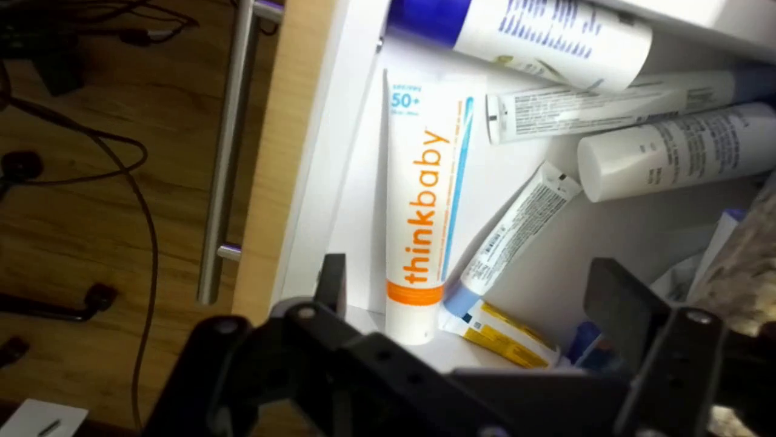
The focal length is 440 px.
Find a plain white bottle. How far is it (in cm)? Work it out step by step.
Position in the image: (710, 146)
Endpoints: (673, 120), (685, 186)
Apparent size = √((685 - 673)² + (186 - 120)²) = 67 px
Real size ≈ 3.5 cm
Distance from the camera = focal length · real size / apparent size = 440 · 3.5 / 67 = 23.0 cm
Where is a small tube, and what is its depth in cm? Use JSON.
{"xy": [432, 102], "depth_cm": 24.3}
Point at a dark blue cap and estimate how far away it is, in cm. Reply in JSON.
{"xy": [429, 19], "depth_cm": 20.8}
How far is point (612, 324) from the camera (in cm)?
14.2
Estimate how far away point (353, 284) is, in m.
0.301
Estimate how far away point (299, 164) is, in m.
0.183
